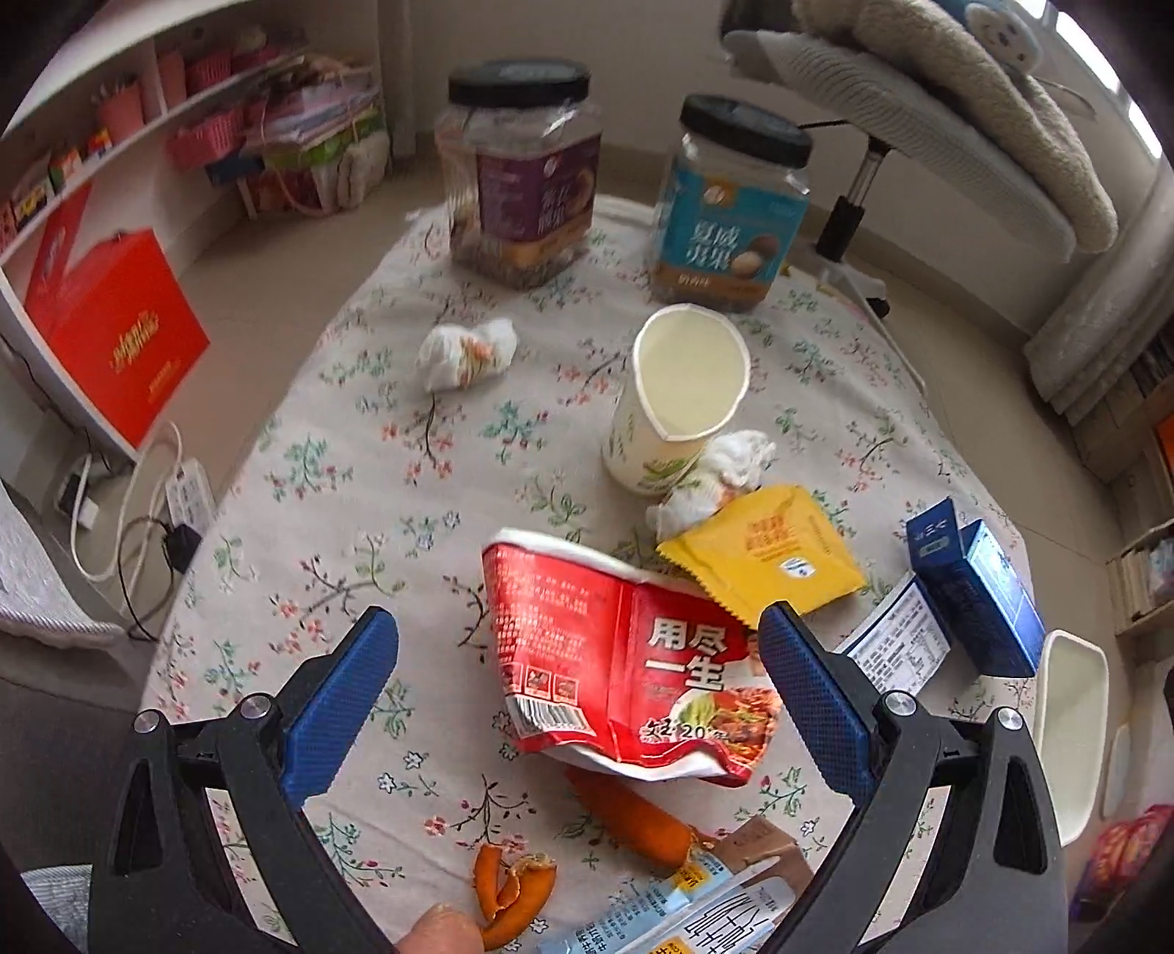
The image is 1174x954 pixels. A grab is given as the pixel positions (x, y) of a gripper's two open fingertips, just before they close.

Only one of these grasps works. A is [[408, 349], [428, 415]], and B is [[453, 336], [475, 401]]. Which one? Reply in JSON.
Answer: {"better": "B", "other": "slips"}

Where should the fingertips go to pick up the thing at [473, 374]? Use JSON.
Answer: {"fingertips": [[408, 389], [528, 342]]}

